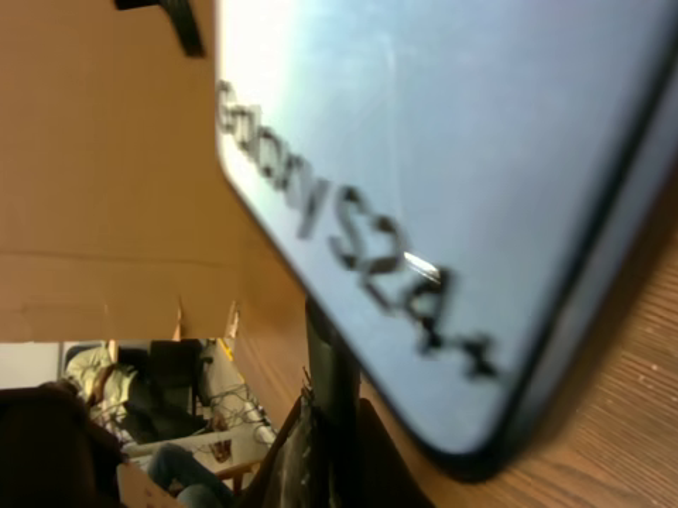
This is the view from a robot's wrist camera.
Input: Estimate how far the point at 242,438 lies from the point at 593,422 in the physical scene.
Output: 3155 mm
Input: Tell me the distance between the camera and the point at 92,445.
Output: 250 mm
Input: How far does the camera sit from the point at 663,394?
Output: 268 mm
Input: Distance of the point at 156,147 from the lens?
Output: 773 mm
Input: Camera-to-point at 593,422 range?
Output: 302 mm
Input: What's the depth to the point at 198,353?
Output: 3998 mm
